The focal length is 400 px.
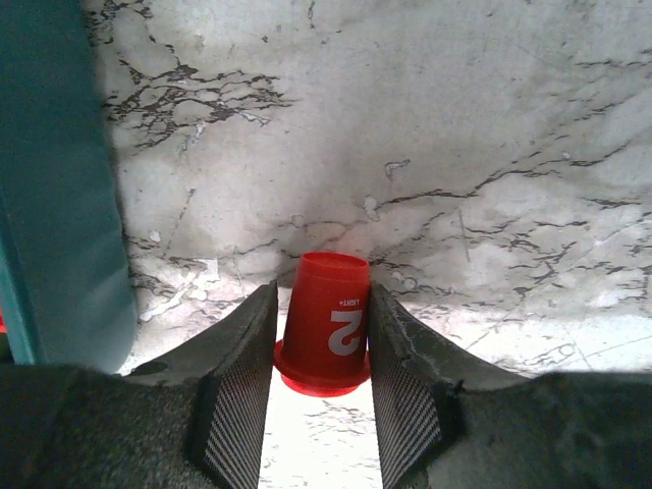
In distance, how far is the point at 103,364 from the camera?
13.6 centimetres

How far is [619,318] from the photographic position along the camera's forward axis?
14.3 cm

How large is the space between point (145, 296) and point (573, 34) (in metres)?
0.180

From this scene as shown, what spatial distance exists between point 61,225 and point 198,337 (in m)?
0.058

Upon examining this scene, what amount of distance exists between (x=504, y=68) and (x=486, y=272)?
0.068 meters

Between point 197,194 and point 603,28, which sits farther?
point 197,194

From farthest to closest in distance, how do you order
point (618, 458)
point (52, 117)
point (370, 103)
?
point (370, 103)
point (52, 117)
point (618, 458)

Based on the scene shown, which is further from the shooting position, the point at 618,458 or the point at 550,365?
the point at 550,365

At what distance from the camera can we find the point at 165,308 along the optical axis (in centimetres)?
16.9

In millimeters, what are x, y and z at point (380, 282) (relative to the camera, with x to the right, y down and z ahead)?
(20, 14, 152)

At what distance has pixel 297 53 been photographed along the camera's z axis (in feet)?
0.432

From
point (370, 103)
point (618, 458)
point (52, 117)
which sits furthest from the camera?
point (370, 103)

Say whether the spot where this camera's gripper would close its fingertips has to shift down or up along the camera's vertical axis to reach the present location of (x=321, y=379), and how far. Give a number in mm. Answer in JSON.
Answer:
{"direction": "down", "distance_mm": 24}

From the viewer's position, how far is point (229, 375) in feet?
0.240

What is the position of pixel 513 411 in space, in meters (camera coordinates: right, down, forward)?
(0.020, 0.018, 0.043)

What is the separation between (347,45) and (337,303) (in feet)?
0.274

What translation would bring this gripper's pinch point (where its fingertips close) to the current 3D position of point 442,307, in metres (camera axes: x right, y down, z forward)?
(0.049, 0.005, 0.002)

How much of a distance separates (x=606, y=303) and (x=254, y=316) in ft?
0.409

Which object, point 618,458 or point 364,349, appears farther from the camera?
point 364,349

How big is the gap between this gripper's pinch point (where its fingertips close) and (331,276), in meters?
0.022

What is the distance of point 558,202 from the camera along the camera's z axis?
0.134 metres

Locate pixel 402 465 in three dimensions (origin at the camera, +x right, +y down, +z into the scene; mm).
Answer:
(16, 46, 84)

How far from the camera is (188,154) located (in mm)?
147

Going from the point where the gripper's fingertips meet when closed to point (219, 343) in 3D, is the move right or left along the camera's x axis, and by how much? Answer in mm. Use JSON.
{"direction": "left", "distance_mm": 19}

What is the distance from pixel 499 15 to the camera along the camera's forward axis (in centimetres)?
12.0

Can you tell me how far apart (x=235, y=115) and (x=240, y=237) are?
0.147 feet

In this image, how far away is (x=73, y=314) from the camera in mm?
119
